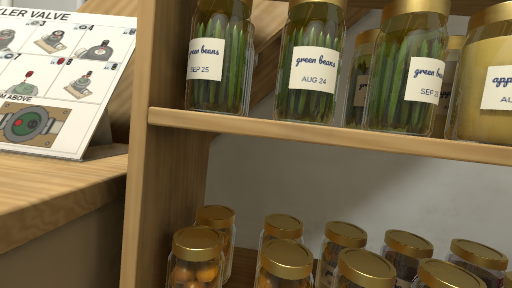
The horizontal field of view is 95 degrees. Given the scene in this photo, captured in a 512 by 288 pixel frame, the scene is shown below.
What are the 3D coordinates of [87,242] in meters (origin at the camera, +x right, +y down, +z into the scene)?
(-0.198, 0.116, 0.275)

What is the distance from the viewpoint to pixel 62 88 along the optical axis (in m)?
0.390

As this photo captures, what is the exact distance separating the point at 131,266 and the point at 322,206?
1376 millimetres

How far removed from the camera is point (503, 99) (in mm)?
257

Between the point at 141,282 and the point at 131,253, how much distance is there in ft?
0.159

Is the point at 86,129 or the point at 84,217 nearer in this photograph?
the point at 84,217

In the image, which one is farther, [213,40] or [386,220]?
[386,220]

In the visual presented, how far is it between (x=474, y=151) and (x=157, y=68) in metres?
0.349

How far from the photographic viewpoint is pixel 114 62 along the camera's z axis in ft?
1.355

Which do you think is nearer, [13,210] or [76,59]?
[13,210]

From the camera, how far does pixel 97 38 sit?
0.439 metres

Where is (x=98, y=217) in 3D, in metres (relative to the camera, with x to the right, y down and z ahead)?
(-0.194, 0.090, 0.288)

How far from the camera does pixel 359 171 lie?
1465 mm

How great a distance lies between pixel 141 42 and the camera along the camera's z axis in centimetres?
25.3

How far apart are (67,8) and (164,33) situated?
1833 mm

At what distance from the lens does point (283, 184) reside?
4.946 feet

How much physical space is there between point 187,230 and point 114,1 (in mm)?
603

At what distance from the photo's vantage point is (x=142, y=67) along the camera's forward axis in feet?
0.838

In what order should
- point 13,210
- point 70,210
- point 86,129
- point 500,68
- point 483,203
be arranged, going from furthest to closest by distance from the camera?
point 483,203, point 86,129, point 500,68, point 70,210, point 13,210

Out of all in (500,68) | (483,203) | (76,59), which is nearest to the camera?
(500,68)

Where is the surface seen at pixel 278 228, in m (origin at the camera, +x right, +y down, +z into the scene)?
(0.038, 0.142, 0.393)

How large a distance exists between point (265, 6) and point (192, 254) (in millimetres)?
554

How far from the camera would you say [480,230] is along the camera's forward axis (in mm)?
1439
